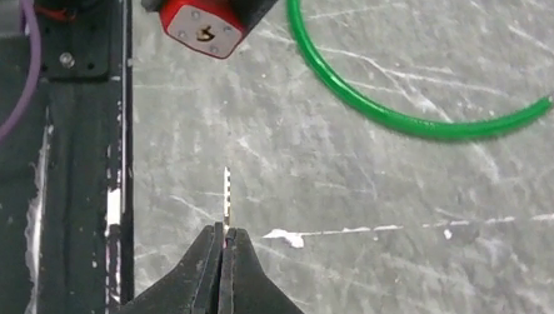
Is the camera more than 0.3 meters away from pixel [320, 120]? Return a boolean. True
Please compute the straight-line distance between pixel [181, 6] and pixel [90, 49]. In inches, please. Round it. 12
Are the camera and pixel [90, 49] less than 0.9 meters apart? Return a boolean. True
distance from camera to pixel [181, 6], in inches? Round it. 8
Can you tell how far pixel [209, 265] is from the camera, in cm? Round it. 11
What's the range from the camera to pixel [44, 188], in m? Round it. 0.43
